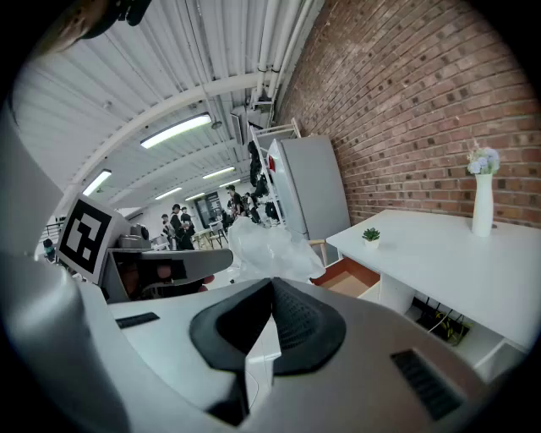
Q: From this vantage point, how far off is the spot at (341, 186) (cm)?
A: 115.4 centimetres
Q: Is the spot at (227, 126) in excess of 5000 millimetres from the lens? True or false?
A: false
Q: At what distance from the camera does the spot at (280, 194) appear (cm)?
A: 140.2 centimetres
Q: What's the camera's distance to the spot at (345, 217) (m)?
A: 1.197 metres
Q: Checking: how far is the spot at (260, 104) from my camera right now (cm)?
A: 166.7 centimetres
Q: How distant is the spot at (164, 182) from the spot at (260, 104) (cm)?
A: 416.7 centimetres
